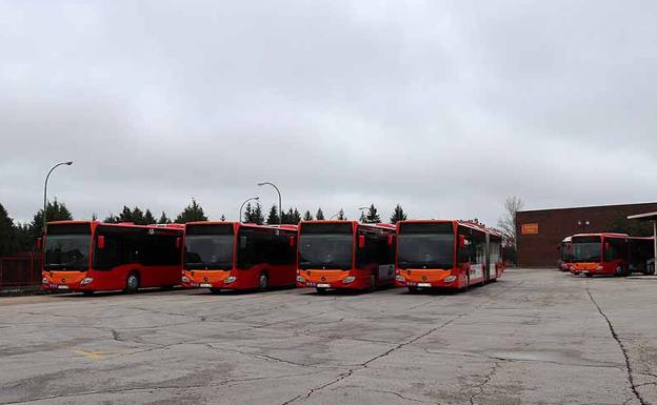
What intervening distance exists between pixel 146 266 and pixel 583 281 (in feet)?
87.7

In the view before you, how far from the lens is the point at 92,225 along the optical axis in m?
26.1

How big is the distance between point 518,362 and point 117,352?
6.32m

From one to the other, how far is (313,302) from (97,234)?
9756 mm

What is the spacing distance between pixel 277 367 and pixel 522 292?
20.7 metres

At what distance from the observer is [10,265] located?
109 feet

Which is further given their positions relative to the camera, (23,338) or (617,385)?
(23,338)

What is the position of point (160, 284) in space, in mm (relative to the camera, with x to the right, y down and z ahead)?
(-7762, 3796, 30312)

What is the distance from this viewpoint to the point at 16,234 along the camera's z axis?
7081cm

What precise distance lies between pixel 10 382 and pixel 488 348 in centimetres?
742

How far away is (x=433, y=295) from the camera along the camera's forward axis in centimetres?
2592

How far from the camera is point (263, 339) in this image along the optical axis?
12570 millimetres

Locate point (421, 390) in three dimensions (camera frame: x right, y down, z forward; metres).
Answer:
(1.10, 2.23, 7.76)

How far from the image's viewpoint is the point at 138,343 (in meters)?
11.8

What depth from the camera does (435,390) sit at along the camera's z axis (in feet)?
25.5

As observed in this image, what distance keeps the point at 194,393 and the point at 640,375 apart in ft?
19.2

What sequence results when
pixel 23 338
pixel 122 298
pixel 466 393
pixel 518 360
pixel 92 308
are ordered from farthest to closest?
pixel 122 298, pixel 92 308, pixel 23 338, pixel 518 360, pixel 466 393

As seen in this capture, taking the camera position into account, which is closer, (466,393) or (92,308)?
(466,393)

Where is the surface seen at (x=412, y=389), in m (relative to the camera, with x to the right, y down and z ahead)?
(1.00, 2.23, 7.80)

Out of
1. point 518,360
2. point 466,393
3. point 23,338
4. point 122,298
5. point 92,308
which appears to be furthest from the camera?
point 122,298

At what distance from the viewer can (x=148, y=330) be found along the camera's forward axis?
543 inches

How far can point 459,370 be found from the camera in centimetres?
913

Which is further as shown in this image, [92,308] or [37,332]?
[92,308]
